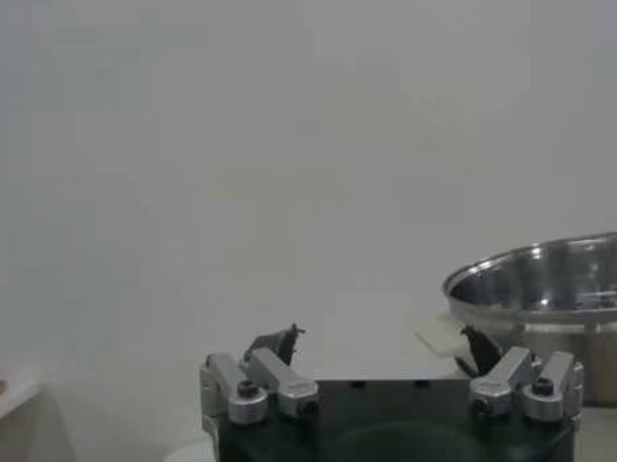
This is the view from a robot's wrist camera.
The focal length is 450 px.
Answer this for the image: the spot at pixel (448, 351) closer to the camera than the spot at pixel (393, 15)? Yes or no?
Yes.
quick q: the spot at pixel (468, 102) under 300 millimetres from the cam? Yes or no?
No.
what depth is the spot at pixel (73, 287) at
(Unit: mm) No need to be exact. Write numbers in words.
Seven hundred eight millimetres.
Seen from the camera, which is farther off, the spot at pixel (585, 397) or the spot at pixel (571, 100)?
The spot at pixel (571, 100).
